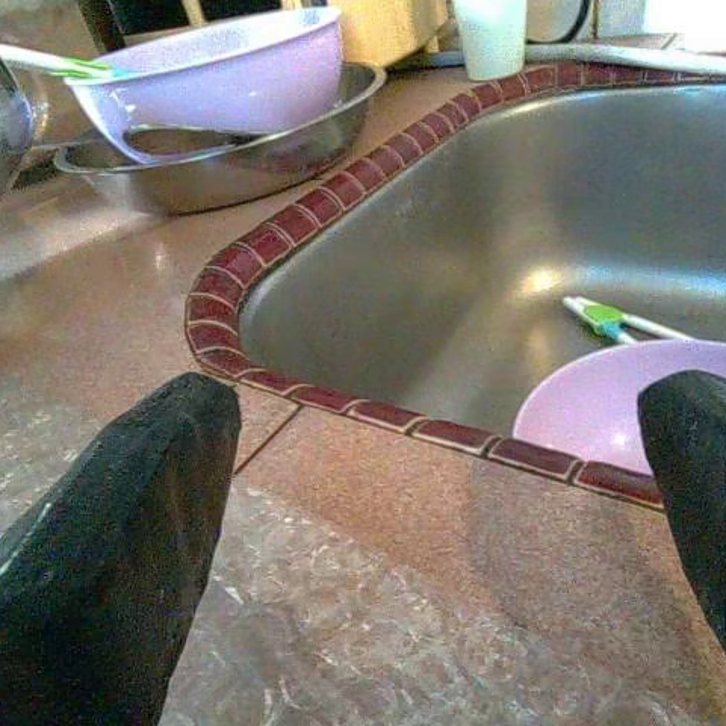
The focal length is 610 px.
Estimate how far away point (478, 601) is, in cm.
10.6
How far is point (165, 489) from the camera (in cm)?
7.1
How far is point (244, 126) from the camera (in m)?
0.278
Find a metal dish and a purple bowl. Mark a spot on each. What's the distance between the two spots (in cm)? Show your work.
Metal dish: pixel (215, 177), depth ≈ 27.0 cm
Purple bowl: pixel (254, 74), depth ≈ 26.8 cm
Offset in the image plane ≈ 4.8 cm
Depth offset = 27.0 − 26.8 = 0.2 cm
Distance = √(offset in the image plane² + depth offset²) = √(4.8² + 0.2²) = 4.8 cm
